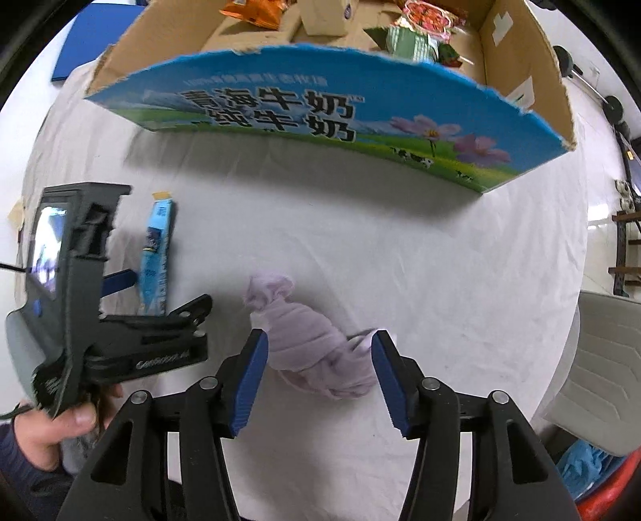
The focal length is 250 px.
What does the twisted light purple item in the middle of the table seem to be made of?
Soft fabric
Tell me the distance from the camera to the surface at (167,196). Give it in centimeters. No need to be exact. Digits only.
19
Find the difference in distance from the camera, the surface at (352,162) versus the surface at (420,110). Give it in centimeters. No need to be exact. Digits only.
8
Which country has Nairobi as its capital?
Kenya
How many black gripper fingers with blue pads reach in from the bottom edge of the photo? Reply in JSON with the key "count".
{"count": 2}
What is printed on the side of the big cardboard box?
It has Chinese writing and pink flowers over a blue and green background.
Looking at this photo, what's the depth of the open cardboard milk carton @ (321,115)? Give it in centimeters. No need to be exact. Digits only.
13
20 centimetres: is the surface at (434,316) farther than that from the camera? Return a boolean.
False
